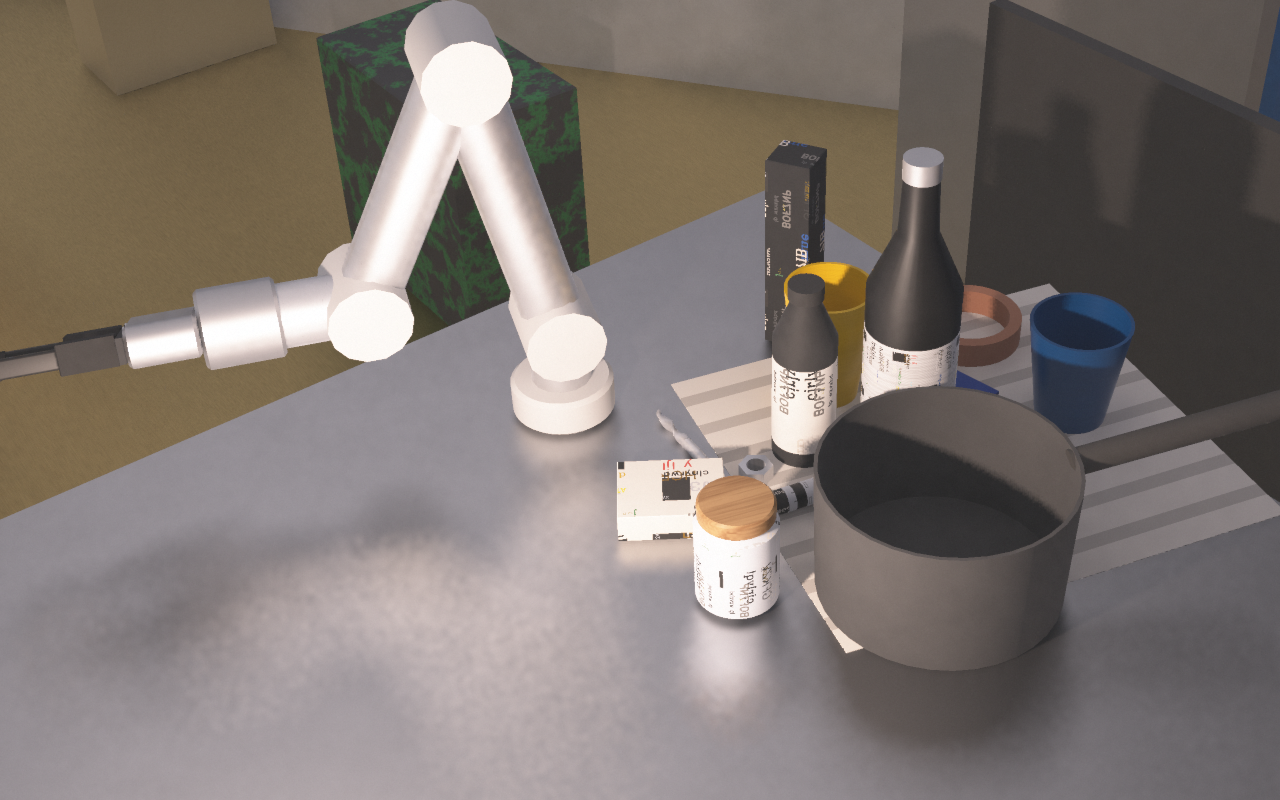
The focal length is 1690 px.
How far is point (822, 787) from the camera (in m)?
1.178
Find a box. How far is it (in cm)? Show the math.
Pixel: (792, 219)
Edge pixels: (765, 240), (824, 240)
Span in the image = 824 − 765 = 59 px
Real span ≈ 5.4 cm
Distance from the camera = focal length × real span / span in the image = 1690 × 5.4 / 59 = 154.7 cm
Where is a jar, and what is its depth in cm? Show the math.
Pixel: (736, 547)
Edge pixels: (736, 476), (736, 618)
Span in the image = 618 − 476 = 142 px
Real span ≈ 11.0 cm
Distance from the camera = focal length × real span / span in the image = 1690 × 11.0 / 142 = 130.9 cm
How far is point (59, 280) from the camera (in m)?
3.442
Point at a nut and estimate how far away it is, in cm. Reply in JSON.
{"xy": [756, 468], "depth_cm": 144.4}
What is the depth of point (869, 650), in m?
1.275
